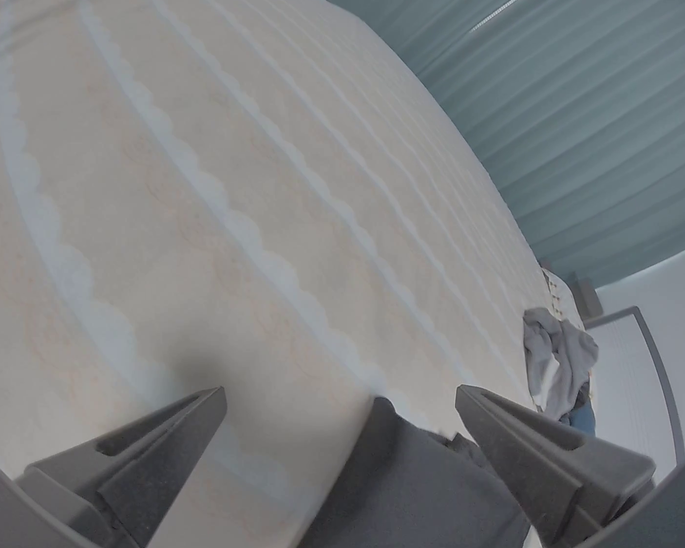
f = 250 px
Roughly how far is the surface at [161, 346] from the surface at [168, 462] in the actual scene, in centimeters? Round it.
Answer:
roughly 5 cm
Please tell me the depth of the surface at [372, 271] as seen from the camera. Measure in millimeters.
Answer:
roughly 184 mm
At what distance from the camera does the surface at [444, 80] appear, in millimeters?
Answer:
roughly 1086 mm
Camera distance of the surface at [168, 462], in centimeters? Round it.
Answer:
roughly 5 cm
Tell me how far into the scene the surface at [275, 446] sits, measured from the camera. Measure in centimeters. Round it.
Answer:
roughly 10 cm
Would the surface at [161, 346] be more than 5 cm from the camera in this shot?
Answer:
yes
